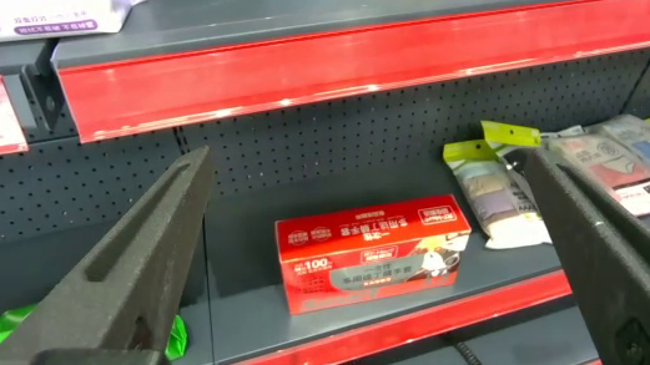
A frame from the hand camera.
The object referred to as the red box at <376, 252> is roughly twenty-three centimetres long.
